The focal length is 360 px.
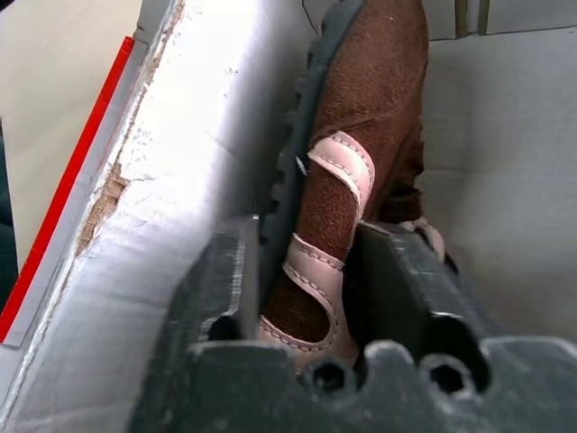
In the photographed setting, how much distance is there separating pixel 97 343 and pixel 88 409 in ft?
0.06

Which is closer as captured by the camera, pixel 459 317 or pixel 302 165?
pixel 459 317

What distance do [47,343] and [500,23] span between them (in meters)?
0.21

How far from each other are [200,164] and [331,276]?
0.06 m

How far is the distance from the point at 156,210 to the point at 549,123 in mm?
160

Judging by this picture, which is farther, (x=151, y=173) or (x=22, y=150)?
(x=22, y=150)

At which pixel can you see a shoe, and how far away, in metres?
(361, 171), 0.098 metres

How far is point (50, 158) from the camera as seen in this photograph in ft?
1.03

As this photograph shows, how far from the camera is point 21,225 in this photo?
0.29m

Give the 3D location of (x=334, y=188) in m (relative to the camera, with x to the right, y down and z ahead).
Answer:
(0.014, -0.008, 0.096)

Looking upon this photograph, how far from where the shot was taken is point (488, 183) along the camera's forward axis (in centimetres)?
14.9

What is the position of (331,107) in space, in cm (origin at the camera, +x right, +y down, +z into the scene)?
(1.3, -3.1, 10.0)

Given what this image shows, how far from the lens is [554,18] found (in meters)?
0.15

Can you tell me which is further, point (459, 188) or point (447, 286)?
point (459, 188)

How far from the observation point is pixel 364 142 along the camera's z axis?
9.9 cm

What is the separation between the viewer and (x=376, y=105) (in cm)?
10.1

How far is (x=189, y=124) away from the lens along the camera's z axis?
0.358 ft

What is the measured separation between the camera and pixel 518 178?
14.5 cm
